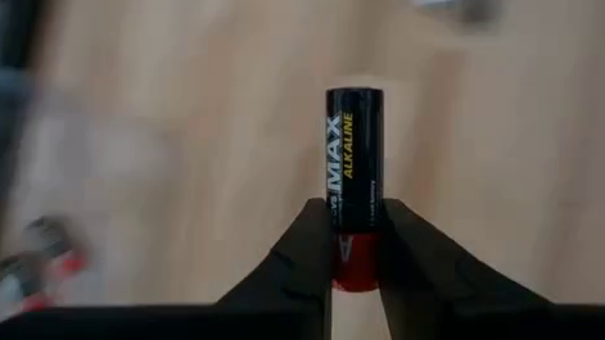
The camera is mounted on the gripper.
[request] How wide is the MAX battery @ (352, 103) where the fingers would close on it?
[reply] 12 mm
